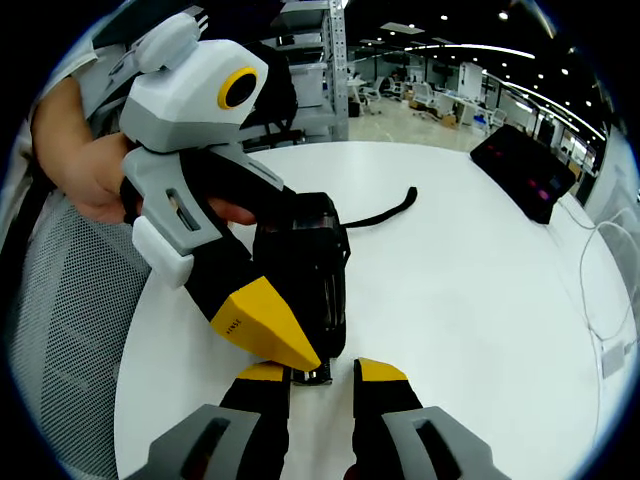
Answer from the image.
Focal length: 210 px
> Next: the spot at column 431, row 124 or the spot at column 326, row 101, which is closer to the camera?
the spot at column 326, row 101
> Could you work out the distance between the spot at column 326, row 101 and the spot at column 322, row 88? Report lengths in centimetres. A rough figure will do.
12 cm
> What distance is there between the spot at column 304, row 354 and the spot at column 422, row 156? Report lengths in centimetres. A rough figure will do.
40 cm
> The spot at column 304, row 354 closer than 5 cm to the lens? True or false?
false
> depth of the spot at column 422, row 156
Report lengths in centimetres. A rough figure will do.
35 cm
